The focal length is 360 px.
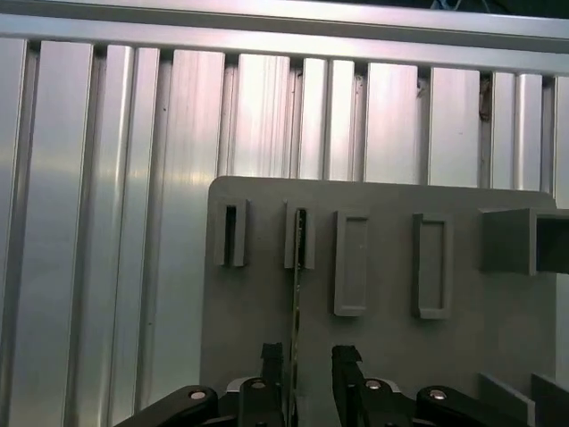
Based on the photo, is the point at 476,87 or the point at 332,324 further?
the point at 476,87

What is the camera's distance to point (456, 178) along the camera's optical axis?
21.5 centimetres

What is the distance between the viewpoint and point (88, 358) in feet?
0.662

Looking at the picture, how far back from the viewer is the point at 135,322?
0.204m

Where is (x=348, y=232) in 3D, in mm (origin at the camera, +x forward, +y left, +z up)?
(195, -35, -11)

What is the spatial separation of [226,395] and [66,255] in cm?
14.6

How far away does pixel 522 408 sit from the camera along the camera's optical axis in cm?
16.8

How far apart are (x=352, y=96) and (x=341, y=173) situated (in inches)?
1.91

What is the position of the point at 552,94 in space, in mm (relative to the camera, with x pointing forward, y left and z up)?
(224, -170, 76)

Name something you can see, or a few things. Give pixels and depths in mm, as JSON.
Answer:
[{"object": "ram stick", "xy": [297, 295], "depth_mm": 195}]

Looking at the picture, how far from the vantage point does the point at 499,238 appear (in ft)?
0.624

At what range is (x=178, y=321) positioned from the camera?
0.205 meters

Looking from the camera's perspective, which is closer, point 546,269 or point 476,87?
point 546,269

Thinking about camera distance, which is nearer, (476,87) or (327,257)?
(327,257)

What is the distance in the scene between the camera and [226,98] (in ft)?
0.712

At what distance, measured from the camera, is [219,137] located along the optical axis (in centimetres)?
21.4

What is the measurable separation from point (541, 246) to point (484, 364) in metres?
0.076

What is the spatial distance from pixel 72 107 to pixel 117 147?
3.6 centimetres
